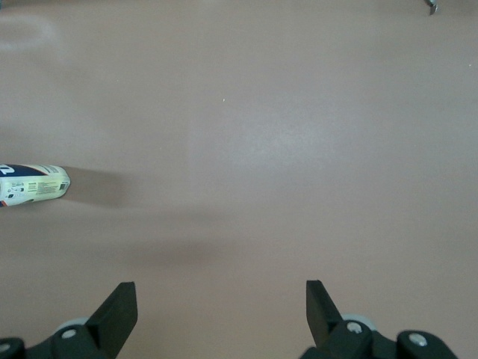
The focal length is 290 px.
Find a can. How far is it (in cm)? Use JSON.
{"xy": [25, 183], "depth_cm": 49.8}
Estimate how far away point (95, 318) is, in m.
0.11
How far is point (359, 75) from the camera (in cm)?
65.1
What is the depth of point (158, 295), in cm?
66.2
